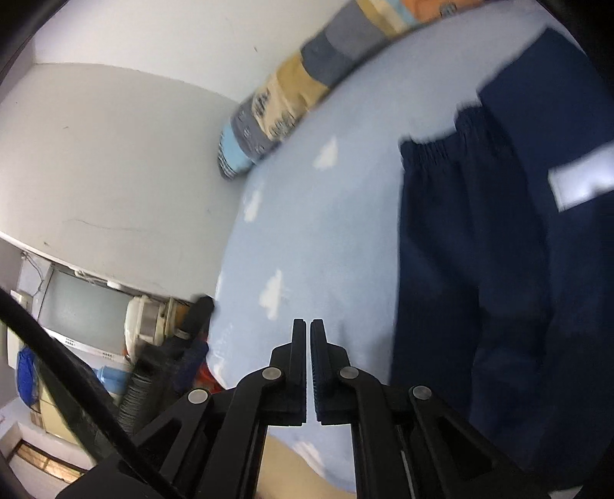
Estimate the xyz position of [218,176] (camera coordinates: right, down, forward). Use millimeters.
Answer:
(-386, -403, 955)

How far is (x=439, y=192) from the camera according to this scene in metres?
0.197

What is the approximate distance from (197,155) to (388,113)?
0.876m

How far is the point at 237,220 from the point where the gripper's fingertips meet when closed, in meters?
0.870

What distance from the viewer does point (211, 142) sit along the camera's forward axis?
95.0 centimetres

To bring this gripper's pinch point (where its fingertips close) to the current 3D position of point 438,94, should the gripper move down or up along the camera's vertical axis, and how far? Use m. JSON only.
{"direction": "up", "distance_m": 0.313}

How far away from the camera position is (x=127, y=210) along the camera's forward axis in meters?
0.728

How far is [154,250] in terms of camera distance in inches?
30.92

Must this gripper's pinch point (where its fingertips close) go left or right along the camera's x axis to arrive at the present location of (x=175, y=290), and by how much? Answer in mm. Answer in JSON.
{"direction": "left", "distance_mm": 503}

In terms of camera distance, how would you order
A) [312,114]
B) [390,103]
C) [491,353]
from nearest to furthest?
1. [491,353]
2. [390,103]
3. [312,114]

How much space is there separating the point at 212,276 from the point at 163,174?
0.497 metres

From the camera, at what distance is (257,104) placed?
664 mm

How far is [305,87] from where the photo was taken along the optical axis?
502mm

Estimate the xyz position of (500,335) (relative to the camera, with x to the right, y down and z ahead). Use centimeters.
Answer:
(14.3, 5.0, 12.3)

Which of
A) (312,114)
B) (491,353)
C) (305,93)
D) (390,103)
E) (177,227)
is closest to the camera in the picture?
(491,353)

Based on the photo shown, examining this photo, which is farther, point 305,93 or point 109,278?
point 109,278

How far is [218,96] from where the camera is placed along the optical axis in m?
0.990

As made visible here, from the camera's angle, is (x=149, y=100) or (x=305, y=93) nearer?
(x=305, y=93)

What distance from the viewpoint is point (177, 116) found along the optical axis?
0.860 meters

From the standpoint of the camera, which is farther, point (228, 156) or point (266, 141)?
point (228, 156)

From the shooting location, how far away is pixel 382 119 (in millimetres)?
359

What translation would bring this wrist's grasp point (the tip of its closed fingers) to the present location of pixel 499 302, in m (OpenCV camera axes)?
(0.144, -0.010, 0.002)

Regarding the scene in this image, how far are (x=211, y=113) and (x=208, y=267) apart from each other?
0.797 m

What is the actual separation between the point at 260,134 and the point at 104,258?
2.445 feet

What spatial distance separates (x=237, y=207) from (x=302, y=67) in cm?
64.9

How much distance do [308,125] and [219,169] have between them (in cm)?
53.2

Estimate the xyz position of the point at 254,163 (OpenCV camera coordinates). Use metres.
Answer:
(-0.190, -0.392, 0.827)
